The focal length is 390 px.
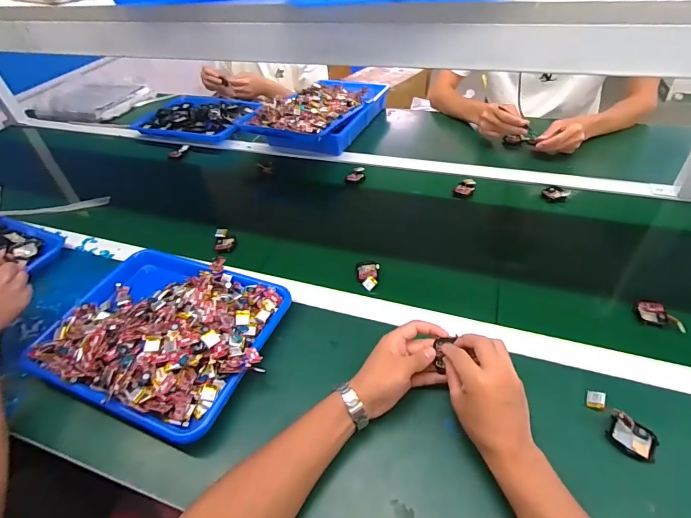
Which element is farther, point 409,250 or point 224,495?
point 409,250

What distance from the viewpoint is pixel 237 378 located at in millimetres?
520

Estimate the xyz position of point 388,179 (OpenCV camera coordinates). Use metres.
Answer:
(0.098, -0.182, 0.856)

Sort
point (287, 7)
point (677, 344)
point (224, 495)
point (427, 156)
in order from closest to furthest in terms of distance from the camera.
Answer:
point (287, 7), point (224, 495), point (677, 344), point (427, 156)

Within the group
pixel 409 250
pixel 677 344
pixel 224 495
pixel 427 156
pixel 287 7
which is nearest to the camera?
pixel 287 7

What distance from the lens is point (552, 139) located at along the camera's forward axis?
80.8cm

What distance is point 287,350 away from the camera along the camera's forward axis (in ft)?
1.88

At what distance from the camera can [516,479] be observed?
374 mm

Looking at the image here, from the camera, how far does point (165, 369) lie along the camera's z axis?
1.713ft

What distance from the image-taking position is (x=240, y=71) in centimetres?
128.5

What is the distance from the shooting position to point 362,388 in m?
0.46

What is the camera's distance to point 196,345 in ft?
1.75

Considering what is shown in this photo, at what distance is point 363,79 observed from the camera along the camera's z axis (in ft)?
8.21

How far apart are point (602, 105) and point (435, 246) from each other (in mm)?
664

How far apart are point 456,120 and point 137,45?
0.79 m

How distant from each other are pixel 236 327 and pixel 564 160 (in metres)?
0.80

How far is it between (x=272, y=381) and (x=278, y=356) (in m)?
0.03

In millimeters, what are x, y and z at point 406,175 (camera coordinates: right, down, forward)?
(138, -188, 852)

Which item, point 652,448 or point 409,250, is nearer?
point 652,448

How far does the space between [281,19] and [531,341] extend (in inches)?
19.93

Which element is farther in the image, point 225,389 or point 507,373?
point 225,389

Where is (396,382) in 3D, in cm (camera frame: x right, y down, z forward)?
(6.0, 14.3, 45.5)

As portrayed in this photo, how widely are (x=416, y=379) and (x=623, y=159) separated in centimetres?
73.1
